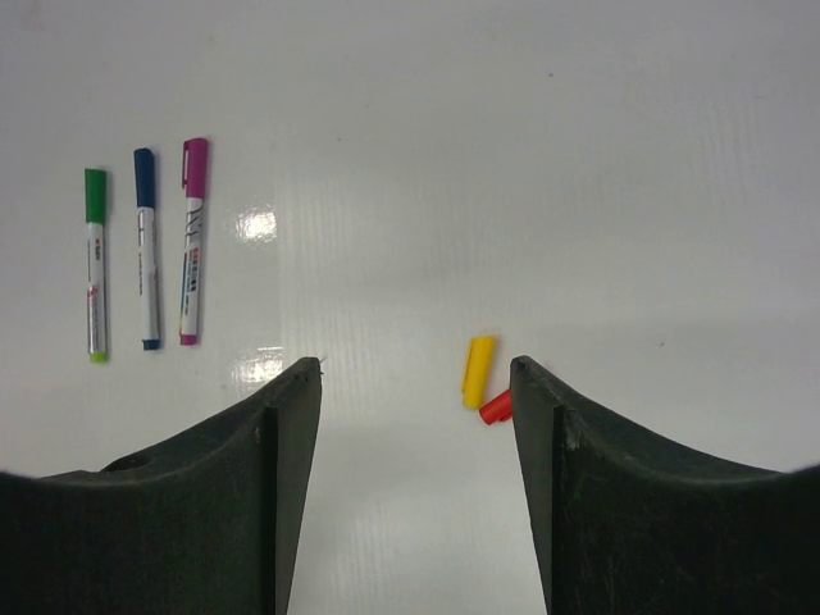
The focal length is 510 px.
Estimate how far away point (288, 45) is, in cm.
33.0
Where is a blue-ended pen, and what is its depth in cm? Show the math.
Pixel: (144, 156)
Edges: (143, 149), (152, 348)
Size in the image = sqrt((152 - 143)^2 + (348 - 149)^2) = 199 px
True size: about 14.0 cm
Distance from the camera = focal length * true size / size in the image = 510 * 14.0 / 199 = 35.9 cm
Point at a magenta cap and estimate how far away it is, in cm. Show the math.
Pixel: (195, 147)
Edges: (193, 197), (196, 139)
Size in the image = sqrt((196 - 193)^2 + (197 - 139)^2) = 58 px
True size: about 4.0 cm
Distance from the camera = focal length * true size / size in the image = 510 * 4.0 / 58 = 35.2 cm
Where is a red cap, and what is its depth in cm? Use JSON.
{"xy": [493, 410], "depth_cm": 28.0}
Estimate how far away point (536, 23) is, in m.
0.288
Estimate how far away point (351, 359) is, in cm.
31.1
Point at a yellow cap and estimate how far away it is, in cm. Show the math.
Pixel: (479, 358)
Edges: (470, 406), (484, 336)
Size in the image = sqrt((484 - 470)^2 + (406 - 336)^2) = 71 px
True size: about 4.0 cm
Distance from the camera = focal length * true size / size in the image = 510 * 4.0 / 71 = 28.7 cm
